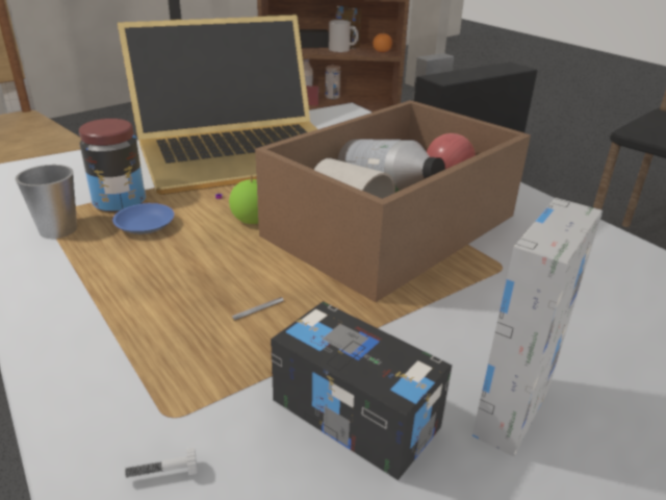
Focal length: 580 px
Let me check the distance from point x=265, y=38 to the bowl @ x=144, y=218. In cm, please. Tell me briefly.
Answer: Close to 46.6 cm.
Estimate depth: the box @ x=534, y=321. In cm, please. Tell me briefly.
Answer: Approximately 39.9 cm.
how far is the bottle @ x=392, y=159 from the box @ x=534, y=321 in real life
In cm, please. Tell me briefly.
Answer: About 35.7 cm.
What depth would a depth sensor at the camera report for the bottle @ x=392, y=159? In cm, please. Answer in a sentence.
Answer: That's 71.1 cm.
